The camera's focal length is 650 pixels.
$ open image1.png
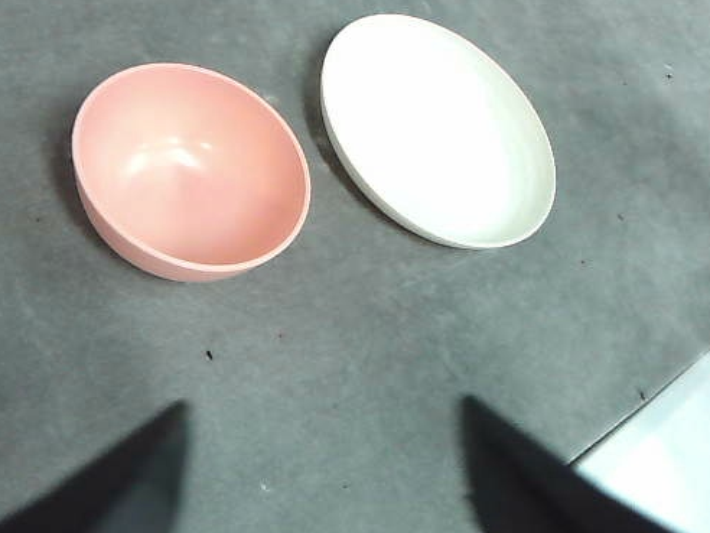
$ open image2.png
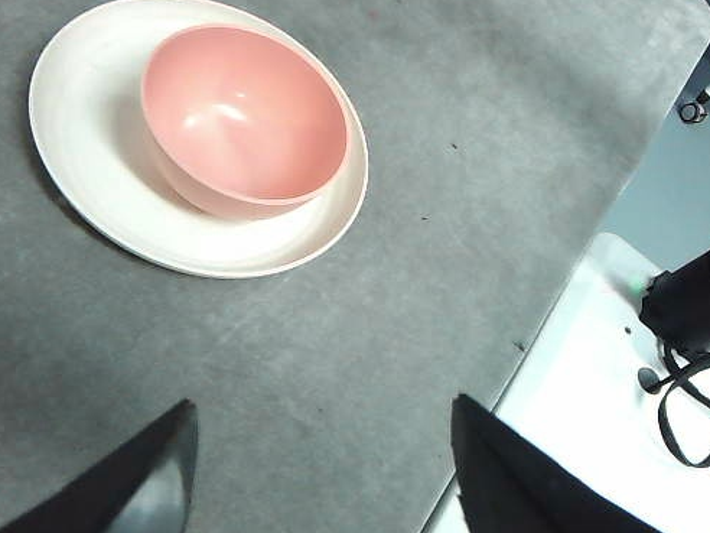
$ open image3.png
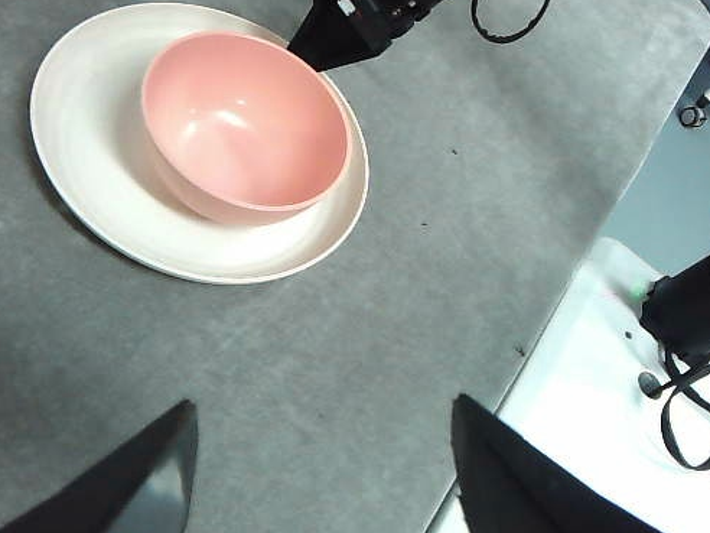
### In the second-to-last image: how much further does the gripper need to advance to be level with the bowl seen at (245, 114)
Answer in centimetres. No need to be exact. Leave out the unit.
32

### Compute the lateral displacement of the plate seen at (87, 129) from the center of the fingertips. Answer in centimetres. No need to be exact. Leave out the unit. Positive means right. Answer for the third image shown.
-14

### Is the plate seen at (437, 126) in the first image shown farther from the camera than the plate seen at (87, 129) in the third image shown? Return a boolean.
true

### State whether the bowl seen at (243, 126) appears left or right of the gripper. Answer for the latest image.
left

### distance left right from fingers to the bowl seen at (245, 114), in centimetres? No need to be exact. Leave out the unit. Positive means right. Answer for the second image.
-5

